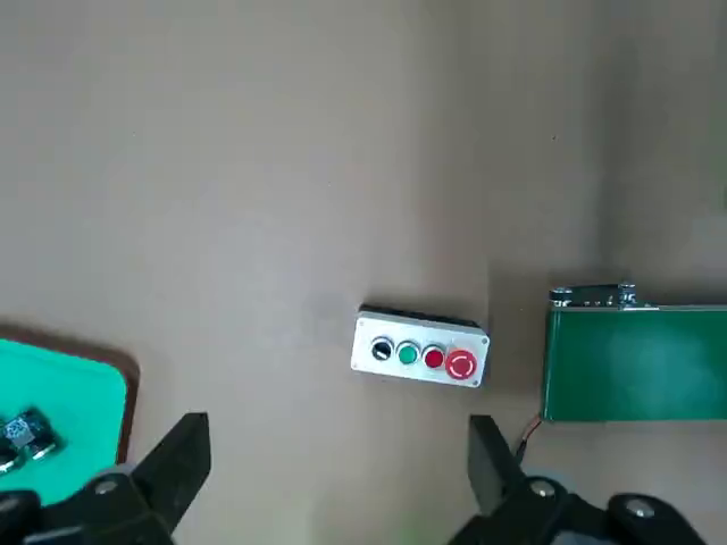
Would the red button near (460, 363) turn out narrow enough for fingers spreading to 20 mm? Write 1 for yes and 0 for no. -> 0
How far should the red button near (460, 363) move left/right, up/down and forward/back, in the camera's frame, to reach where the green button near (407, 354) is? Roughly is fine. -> 65 mm to the left, 10 mm up and 10 mm forward
